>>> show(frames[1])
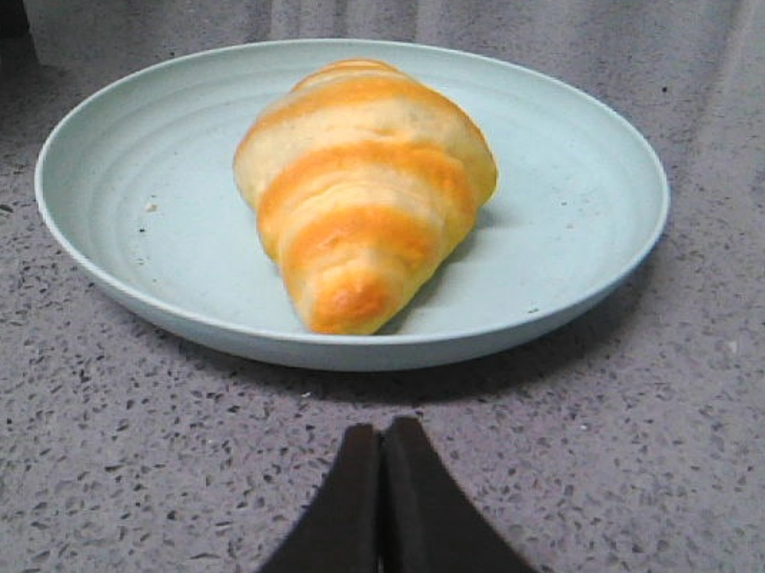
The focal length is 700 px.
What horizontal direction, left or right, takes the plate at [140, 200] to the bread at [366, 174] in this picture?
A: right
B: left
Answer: A: right
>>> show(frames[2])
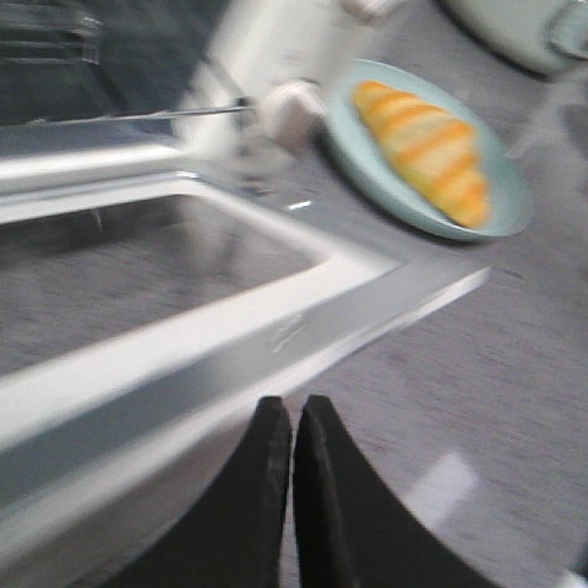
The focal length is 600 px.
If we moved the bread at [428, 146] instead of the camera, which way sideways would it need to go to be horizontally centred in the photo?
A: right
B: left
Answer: B: left
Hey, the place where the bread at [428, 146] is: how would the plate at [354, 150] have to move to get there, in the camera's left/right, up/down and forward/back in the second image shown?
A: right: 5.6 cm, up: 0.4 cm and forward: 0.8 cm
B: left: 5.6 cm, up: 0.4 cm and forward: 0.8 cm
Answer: A: right: 5.6 cm, up: 0.4 cm and forward: 0.8 cm
